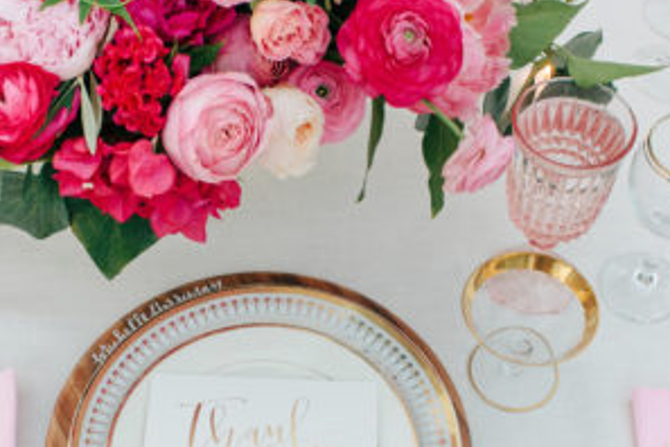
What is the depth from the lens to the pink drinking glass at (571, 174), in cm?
87.0
